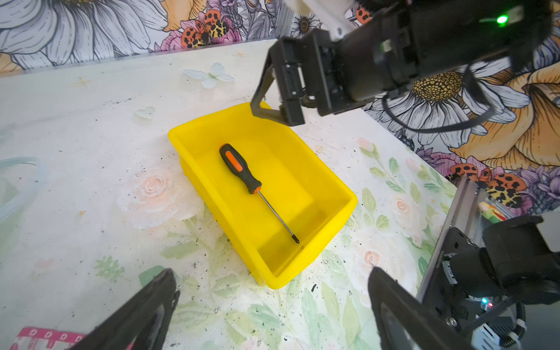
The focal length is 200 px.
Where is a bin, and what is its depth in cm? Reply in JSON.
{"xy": [302, 187], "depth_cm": 36.7}
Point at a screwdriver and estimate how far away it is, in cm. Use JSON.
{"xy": [241, 168], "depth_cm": 32.4}
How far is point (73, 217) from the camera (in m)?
0.253
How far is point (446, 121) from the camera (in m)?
0.519
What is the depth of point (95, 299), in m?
0.217
